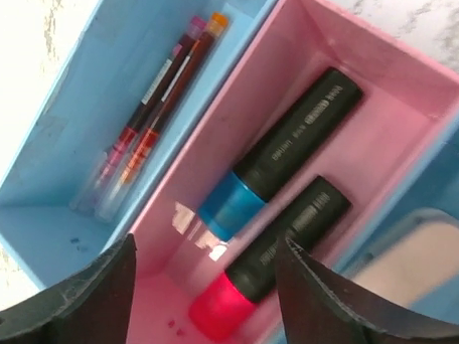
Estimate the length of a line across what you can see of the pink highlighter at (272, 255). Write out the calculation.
Real size ~ 10.7 cm
Opposite edges: (200, 330), (337, 190)
Apparent size = sqrt((337 - 200)**2 + (330 - 190)**2) = 196 px
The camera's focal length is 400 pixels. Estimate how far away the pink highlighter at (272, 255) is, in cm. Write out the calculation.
Distance from the camera = focal length * real size / apparent size = 400 * 10.7 / 196 = 21.8 cm
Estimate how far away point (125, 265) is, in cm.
13.0
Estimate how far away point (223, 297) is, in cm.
21.3
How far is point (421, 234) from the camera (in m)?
0.16
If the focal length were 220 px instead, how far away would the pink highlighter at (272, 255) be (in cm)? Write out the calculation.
Distance from the camera = focal length * real size / apparent size = 220 * 10.7 / 196 = 12.0 cm
